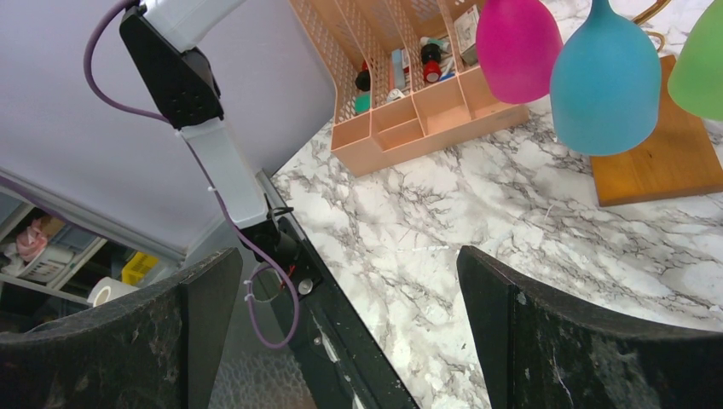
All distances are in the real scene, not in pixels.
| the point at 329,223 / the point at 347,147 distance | 0.150m |
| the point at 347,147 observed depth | 0.653m |
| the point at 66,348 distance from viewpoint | 0.062m |
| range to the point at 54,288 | 2.193m |
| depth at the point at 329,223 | 0.704m |
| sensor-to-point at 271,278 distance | 0.709m |
